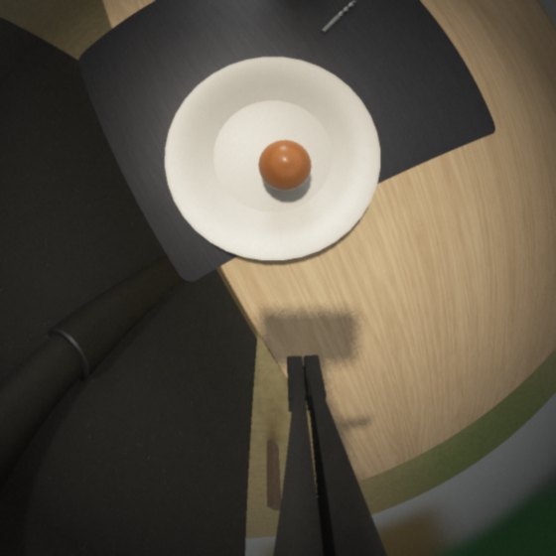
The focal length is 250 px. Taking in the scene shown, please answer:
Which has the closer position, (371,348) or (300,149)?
(300,149)

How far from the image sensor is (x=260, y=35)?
162 millimetres

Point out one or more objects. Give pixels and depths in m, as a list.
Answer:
- ball [284, 165]: 0.165 m
- plate [234, 143]: 0.196 m

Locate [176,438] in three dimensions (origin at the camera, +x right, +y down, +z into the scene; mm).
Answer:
(-197, 310, 379)

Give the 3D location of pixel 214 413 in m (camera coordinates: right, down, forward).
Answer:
(-0.161, 0.347, 0.552)

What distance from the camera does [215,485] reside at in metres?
0.387

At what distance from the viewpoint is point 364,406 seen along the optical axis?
11.81 inches

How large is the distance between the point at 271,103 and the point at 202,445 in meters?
0.601

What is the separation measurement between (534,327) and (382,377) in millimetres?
367

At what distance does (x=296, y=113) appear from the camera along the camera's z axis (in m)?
0.189

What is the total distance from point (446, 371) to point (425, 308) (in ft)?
0.443

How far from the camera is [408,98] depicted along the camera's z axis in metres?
0.185

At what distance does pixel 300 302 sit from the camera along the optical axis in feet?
0.813

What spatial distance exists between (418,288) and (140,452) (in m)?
0.467

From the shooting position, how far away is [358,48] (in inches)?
6.59

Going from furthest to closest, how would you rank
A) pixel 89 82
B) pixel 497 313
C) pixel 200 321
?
pixel 200 321
pixel 497 313
pixel 89 82

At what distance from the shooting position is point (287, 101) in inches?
7.27

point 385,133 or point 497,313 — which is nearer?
point 385,133
